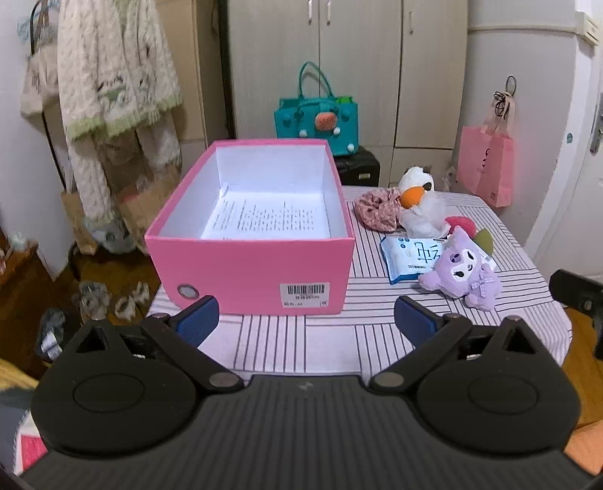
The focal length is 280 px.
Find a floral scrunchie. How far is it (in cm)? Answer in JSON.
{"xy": [377, 207], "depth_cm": 45.4}
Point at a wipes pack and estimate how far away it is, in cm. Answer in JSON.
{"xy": [409, 258], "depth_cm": 36.2}
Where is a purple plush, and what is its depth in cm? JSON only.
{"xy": [461, 269], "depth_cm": 31.2}
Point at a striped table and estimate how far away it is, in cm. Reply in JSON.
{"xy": [301, 339], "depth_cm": 28.6}
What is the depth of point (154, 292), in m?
1.181
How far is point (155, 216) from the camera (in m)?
1.050
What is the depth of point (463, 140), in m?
1.033
